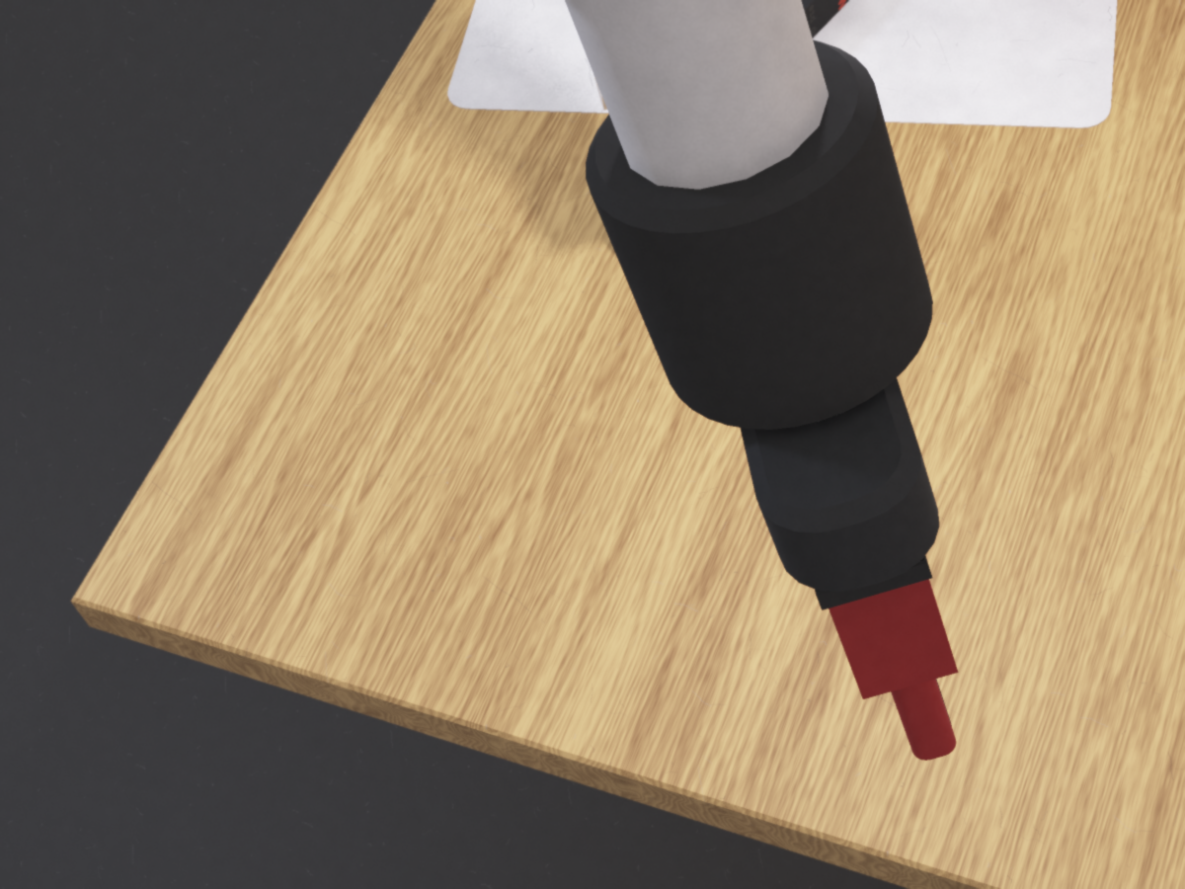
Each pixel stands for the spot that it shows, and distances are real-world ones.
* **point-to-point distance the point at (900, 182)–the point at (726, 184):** 4.2 cm
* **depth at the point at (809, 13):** 105.5 cm
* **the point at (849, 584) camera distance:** 38.3 cm
